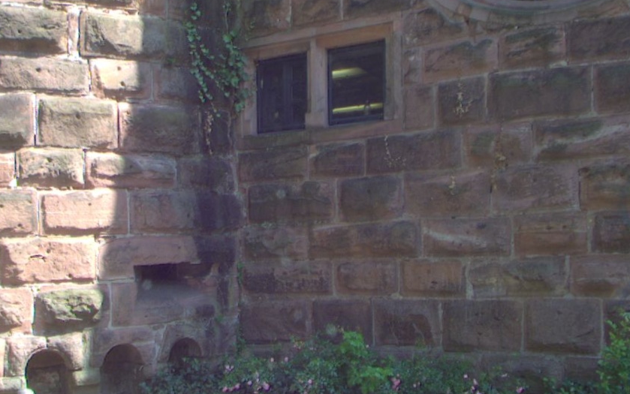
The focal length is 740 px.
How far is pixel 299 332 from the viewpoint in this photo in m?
7.73

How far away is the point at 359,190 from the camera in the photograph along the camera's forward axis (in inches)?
293

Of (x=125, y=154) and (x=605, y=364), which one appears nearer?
(x=605, y=364)

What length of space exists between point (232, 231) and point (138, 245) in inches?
47.2

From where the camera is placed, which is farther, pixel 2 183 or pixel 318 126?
pixel 318 126

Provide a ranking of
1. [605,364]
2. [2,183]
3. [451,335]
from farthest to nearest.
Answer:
1. [451,335]
2. [2,183]
3. [605,364]

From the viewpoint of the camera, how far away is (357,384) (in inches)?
241

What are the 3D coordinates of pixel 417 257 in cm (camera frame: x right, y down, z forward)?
(97, 57, 729)

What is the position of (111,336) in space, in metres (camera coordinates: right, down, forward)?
(-1.96, 1.29, 6.86)

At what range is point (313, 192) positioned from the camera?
7.76m

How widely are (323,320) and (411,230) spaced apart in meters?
1.28

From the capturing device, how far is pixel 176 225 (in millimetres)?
7356

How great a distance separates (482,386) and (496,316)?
96cm

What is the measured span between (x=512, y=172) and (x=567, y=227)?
2.19 ft

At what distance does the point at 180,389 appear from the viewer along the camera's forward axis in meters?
7.19

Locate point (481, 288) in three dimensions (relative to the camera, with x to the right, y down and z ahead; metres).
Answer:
(1.53, 0.83, 7.06)

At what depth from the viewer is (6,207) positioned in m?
6.50

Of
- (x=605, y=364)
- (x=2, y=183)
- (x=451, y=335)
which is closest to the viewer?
(x=605, y=364)

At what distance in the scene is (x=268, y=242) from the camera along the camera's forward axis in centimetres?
790

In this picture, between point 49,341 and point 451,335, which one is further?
point 451,335

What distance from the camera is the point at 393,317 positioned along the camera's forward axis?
730cm

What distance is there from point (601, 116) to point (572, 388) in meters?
2.26

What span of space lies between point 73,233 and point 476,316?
3.85 m
